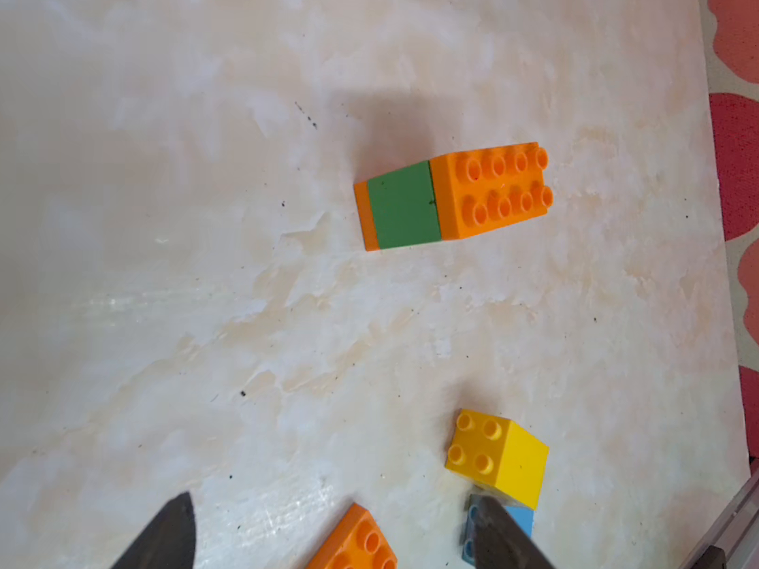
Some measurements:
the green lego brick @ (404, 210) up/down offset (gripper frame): 0.6 in up
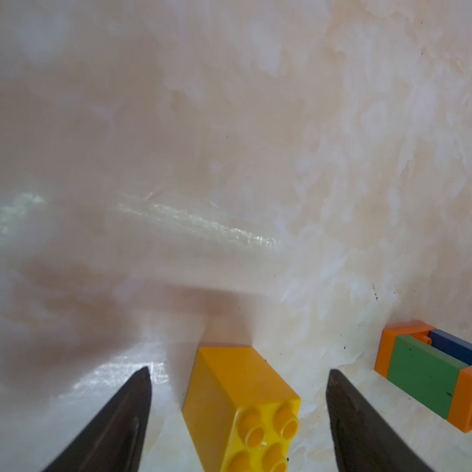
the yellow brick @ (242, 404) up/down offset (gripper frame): 0.4 in down
